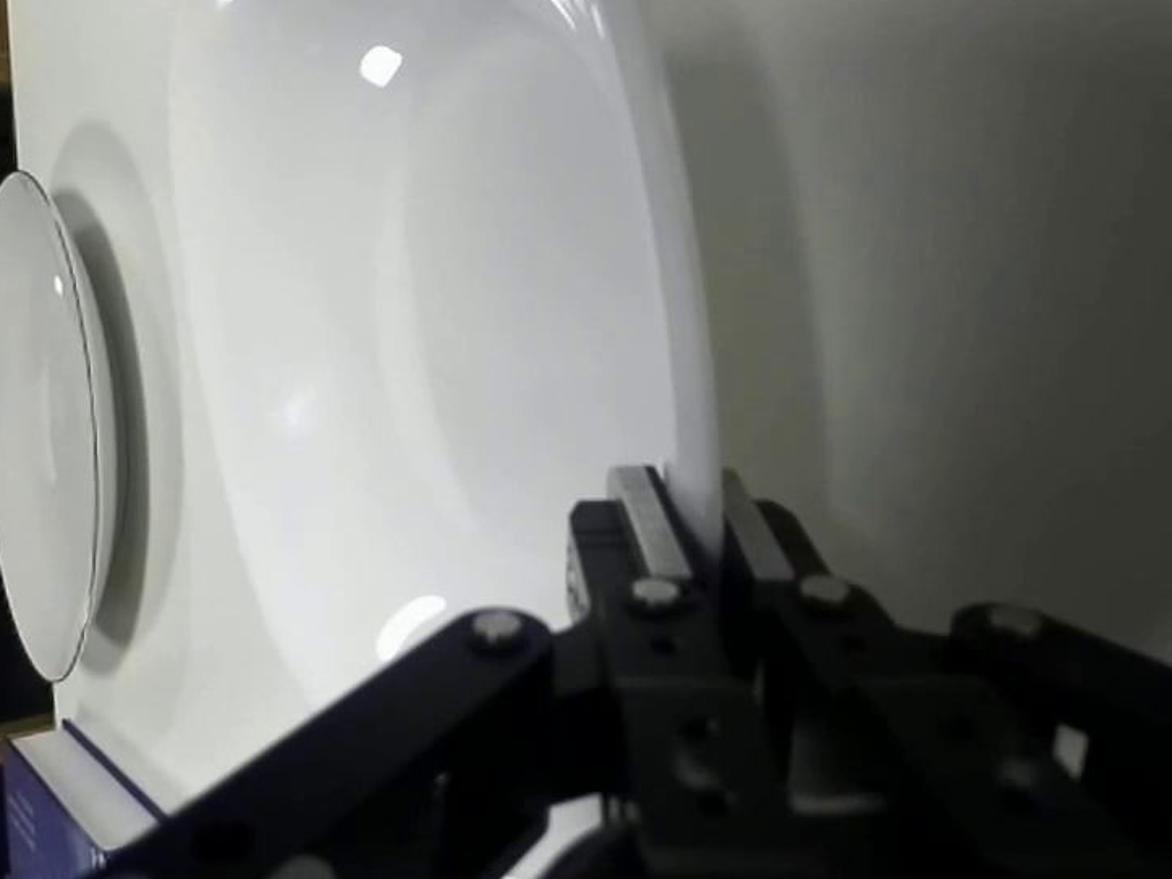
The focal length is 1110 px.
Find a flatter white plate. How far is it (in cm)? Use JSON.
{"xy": [42, 365], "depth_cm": 59.0}
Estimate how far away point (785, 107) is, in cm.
18.2
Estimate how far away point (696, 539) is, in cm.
15.0
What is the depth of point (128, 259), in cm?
49.6
